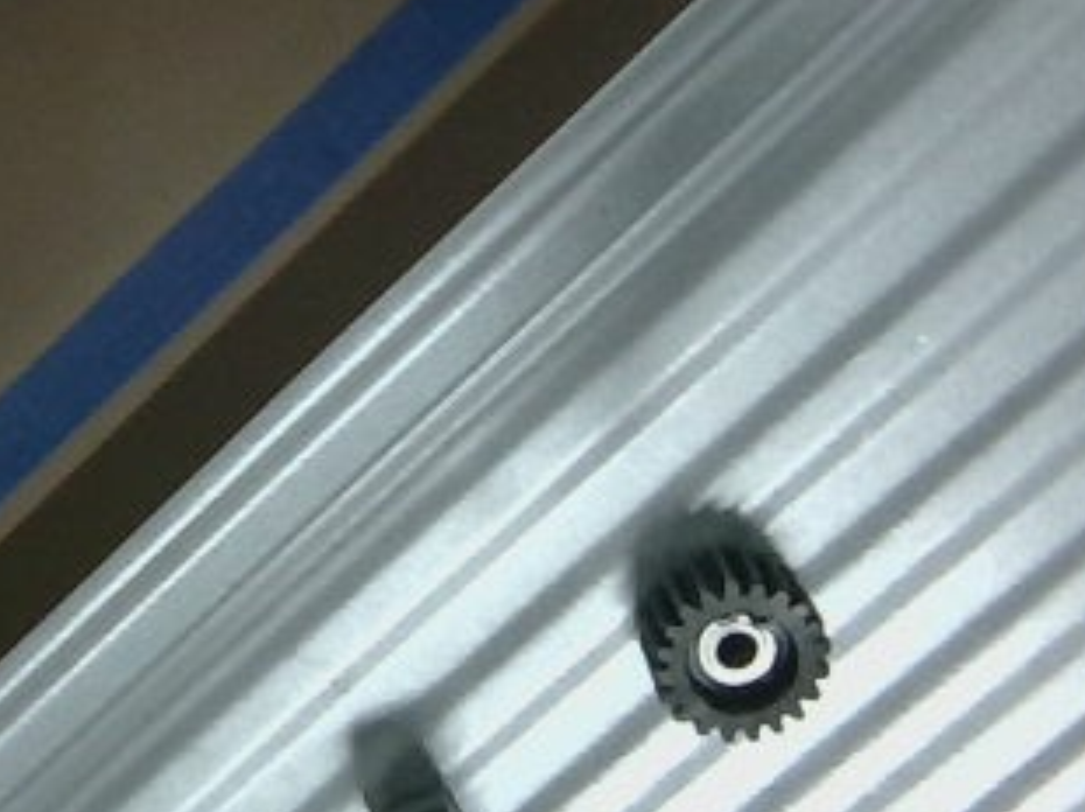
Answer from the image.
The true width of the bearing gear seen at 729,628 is 2.0cm.
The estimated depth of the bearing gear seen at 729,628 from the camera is 19.7cm.
